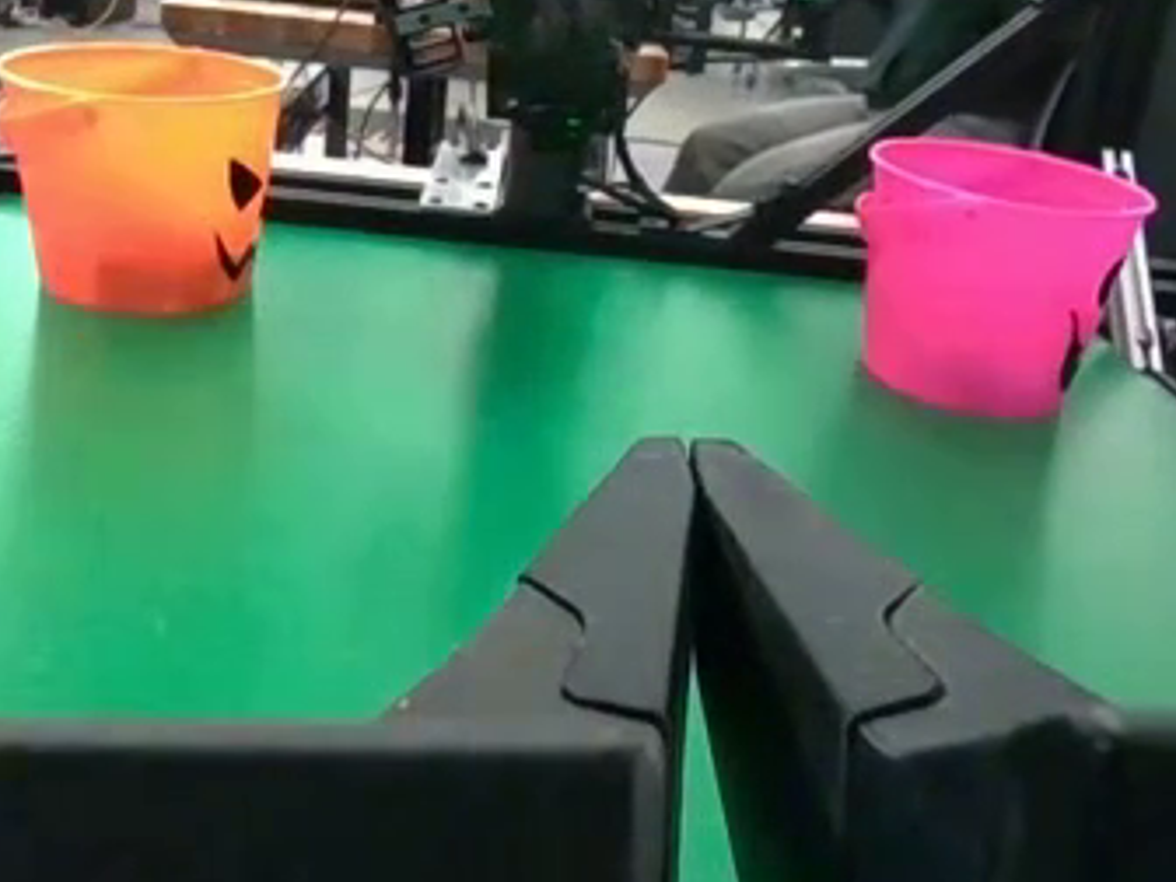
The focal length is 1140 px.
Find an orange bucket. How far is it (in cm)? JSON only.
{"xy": [134, 120], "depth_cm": 52.9}
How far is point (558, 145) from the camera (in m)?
0.743
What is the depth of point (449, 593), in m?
0.389
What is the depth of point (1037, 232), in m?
0.541
